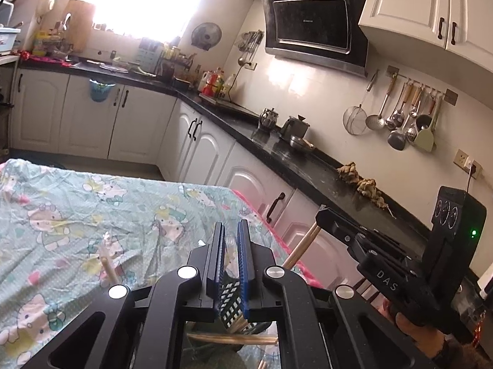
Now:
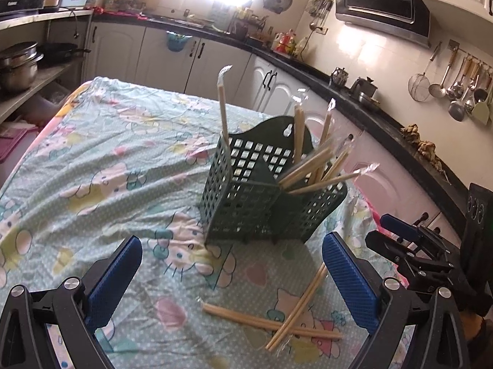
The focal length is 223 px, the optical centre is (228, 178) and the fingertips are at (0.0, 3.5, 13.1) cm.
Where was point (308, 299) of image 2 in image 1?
out of view
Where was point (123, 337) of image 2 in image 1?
out of view
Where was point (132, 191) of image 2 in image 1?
[56, 332]
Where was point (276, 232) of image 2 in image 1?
[207, 356]
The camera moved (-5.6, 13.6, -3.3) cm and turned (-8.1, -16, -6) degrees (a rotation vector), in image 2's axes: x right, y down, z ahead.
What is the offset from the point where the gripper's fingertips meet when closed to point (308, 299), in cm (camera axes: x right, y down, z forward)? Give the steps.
Match in image 1: out of view, so can't triangulate
Estimated depth ≈ 24.3 cm
Right of the camera ≈ 10.2 cm
Down from the camera ≈ 15.7 cm
From the fingertips = (right, down, depth) - fingertips = (10.2, 15.7, 24.3) - (0.0, 3.5, 13.1) = (10.2, 12.2, 11.2) cm
Would closing now pinch that exact spot? no
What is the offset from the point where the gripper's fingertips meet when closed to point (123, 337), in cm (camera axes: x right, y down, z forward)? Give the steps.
Match in image 1: out of view, so can't triangulate
Estimated depth ≈ 15.2 cm
Right of the camera ≈ -9.9 cm
Down from the camera ≈ 15.0 cm
From the fingertips = (right, down, depth) - fingertips = (-9.9, 15.0, 15.2) - (0.0, 3.5, 13.1) = (-9.9, 11.5, 2.1) cm
Would closing now pinch that exact spot? no
